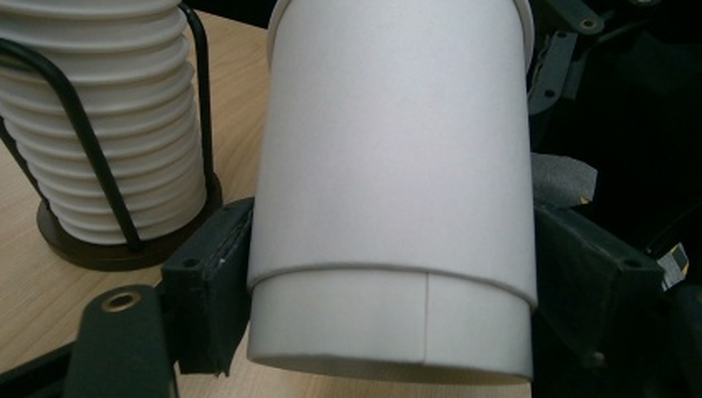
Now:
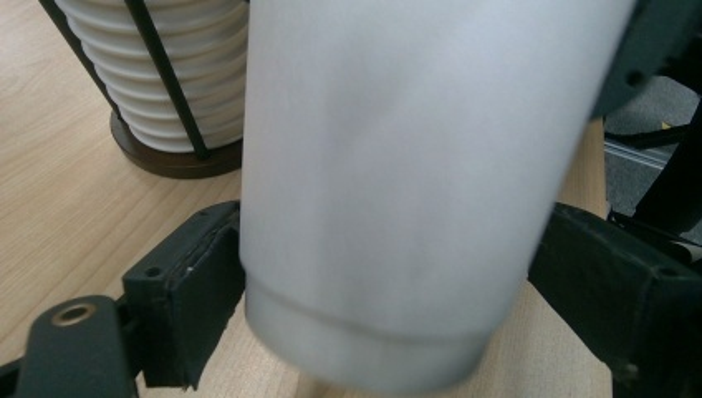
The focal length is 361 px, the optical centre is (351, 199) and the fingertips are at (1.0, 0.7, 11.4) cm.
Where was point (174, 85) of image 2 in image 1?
[110, 182]
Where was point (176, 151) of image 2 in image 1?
[106, 243]
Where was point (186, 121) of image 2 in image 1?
[119, 216]
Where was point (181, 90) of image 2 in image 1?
[116, 186]
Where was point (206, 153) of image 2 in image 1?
[138, 245]
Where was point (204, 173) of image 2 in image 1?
[135, 265]
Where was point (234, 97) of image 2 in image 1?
[172, 191]
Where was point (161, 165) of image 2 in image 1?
[88, 257]
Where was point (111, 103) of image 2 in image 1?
[41, 196]
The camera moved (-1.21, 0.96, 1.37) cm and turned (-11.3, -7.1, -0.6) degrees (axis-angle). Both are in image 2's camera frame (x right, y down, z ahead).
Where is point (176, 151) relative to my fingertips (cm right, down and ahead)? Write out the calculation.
Same point in image 1: (106, 243)
Lens distortion: small
Without the rotation = (106, 243) rotated by (11.3, 7.1, 0.6) degrees = (167, 169)
Parallax in y = 169 - 151 = 18 px
Pixels from centre = 169 - 199 = -30 px
Depth = (focal length × move down - pixels from centre × move ahead) / parallax = (361 × 0.96 - (-30) × 1.37) / 18 = (346.56 - (-41.1)) / 18 = 387.66 / 18 = 21.5 cm
Right of the camera = (x - centre x) × depth / focal length = (176 - 351) × 21.5 / 361 = -10.4 cm
Down from the camera = (y - centre y) × depth / focal length = (151 - 199) × 21.5 / 361 = -2.9 cm
Offset = (right, down, depth) - fingertips = (-10.4, -2.9, 21.5) - (1.0, 0.7, 11.4) = (-11.4, -3.6, 10.1) cm
Between the fingers? no
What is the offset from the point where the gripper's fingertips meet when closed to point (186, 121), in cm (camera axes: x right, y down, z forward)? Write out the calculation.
Same point in image 1: (119, 216)
Lens distortion: small
Without the rotation = (119, 216) rotated by (11.3, 7.1, 0.6) degrees = (176, 143)
Parallax in y = 143 - 121 = 22 px
Pixels from centre = 143 - 199 = -56 px
Depth = (focal length × move down - pixels from centre × move ahead) / parallax = (361 × 0.96 - (-56) × 1.37) / 22 = (346.56 - (-76.72)) / 22 = 423.28 / 22 = 19.2 cm
Right of the camera = (x - centre x) × depth / focal length = (186 - 351) × 19.2 / 361 = -8.8 cm
Down from the camera = (y - centre y) × depth / focal length = (121 - 199) × 19.2 / 361 = -4.1 cm
Offset = (right, down, depth) - fingertips = (-8.8, -4.1, 19.2) - (1.0, 0.7, 11.4) = (-9.8, -4.8, 7.8) cm
Between the fingers? no
